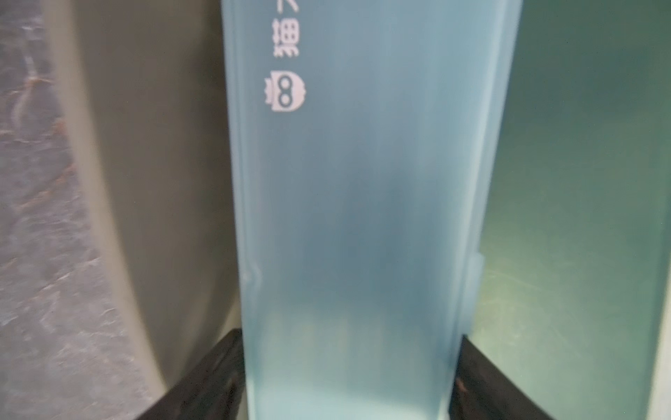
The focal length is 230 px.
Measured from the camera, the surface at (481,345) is 128 mm away.
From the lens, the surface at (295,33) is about 69 mm away.
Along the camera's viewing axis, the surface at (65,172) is 140 mm out.
